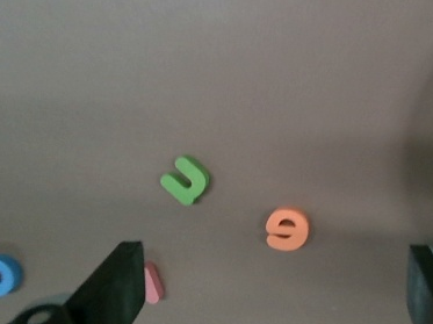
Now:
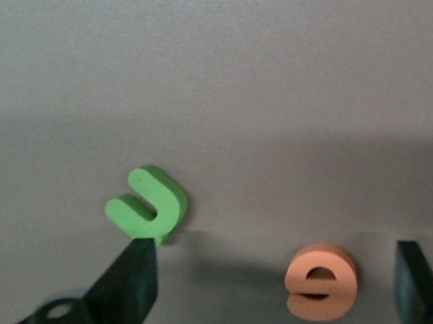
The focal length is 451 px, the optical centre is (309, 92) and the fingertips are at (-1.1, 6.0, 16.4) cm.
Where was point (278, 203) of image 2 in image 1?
[263, 180]
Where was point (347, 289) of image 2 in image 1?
[302, 233]
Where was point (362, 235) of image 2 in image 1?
[312, 201]
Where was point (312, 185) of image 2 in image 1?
[284, 170]
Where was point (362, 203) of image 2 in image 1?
[313, 183]
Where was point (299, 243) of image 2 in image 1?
[275, 204]
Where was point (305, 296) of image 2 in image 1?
[277, 236]
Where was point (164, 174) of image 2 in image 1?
[196, 161]
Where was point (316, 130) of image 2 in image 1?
[288, 136]
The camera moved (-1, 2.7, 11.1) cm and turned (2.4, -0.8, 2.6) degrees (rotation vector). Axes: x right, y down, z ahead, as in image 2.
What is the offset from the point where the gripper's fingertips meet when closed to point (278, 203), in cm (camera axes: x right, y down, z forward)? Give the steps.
In image 1: (263, 180)
Lens distortion: small
With the camera's turn undone = (263, 180) rotated by (-2.4, 0.8, -2.6) degrees = (273, 202)
Parallax in x = 273 - 278 = -5 px, too small to triangulate
Depth by eye ~ 16.4 cm
Right of the camera = (x - centre x) * depth / focal length = (278 - 309) * 16.4 / 451 = -1.1 cm
Down from the camera = (y - centre y) * depth / focal length = (203 - 92) * 16.4 / 451 = 4.0 cm
Offset = (right, down, depth) - fingertips = (-1.1, 4.0, 16.4) - (-1.1, 6.0, 16.4) = (0.0, -2.0, 0.0) cm
Between the fingers? no
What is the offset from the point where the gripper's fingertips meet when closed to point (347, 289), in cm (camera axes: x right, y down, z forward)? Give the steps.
In image 1: (302, 233)
Lens distortion: small
With the camera's turn undone = (302, 233) rotated by (-2.4, 0.8, -2.6) degrees = (315, 254)
Parallax in y = 254 - 289 = -35 px
Pixels from centre = 254 - 92 = 162 px
Depth = (focal length * move down - pixels from centre * move ahead) / parallax = (451 * 2.7 - 162 * 11.1) / (-35) = (1217.7 - 1798.2) / (-35) = -580.5 / (-35) = 16.6 cm
Right of the camera = (x - centre x) * depth / focal length = (347 - 309) * 16.6 / 451 = 1.4 cm
Down from the camera = (y - centre y) * depth / focal length = (289 - 92) * 16.6 / 451 = 7.3 cm
Offset = (right, down, depth) - fingertips = (1.4, 7.3, 16.6) - (-1.1, 6.0, 16.4) = (2.5, 1.3, 0.2) cm
Between the fingers? maybe
